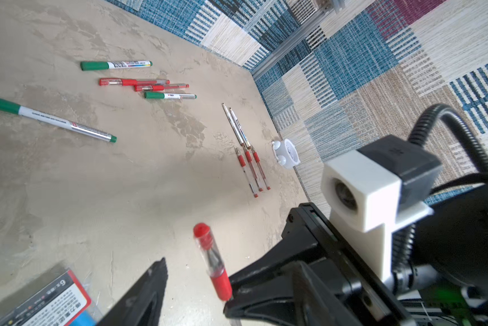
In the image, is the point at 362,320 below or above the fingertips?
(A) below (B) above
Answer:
(A)
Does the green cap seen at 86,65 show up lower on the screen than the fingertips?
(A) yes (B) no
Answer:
(B)
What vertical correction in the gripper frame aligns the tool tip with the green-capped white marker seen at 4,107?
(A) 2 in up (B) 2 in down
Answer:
(A)
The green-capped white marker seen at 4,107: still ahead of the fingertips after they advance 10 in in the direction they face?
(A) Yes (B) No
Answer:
(B)
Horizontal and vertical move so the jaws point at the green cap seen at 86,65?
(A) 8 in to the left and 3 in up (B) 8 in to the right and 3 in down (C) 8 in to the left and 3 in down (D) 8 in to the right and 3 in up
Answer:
(A)
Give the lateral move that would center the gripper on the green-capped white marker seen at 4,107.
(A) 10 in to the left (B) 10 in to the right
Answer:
(A)
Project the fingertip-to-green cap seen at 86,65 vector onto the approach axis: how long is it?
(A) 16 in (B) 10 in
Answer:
(B)
